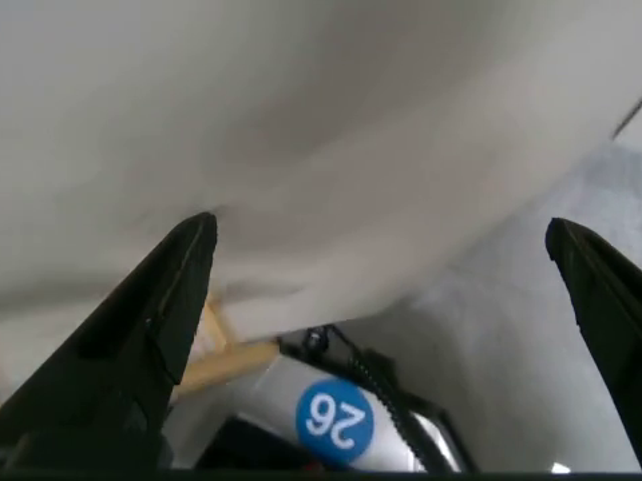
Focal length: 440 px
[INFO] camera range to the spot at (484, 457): 0.700 m
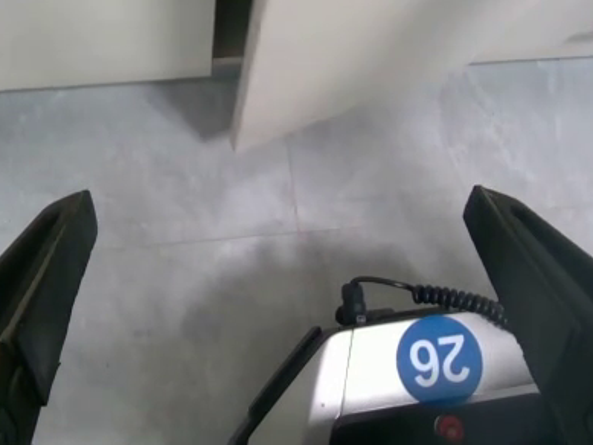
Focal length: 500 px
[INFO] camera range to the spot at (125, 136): 0.780 m
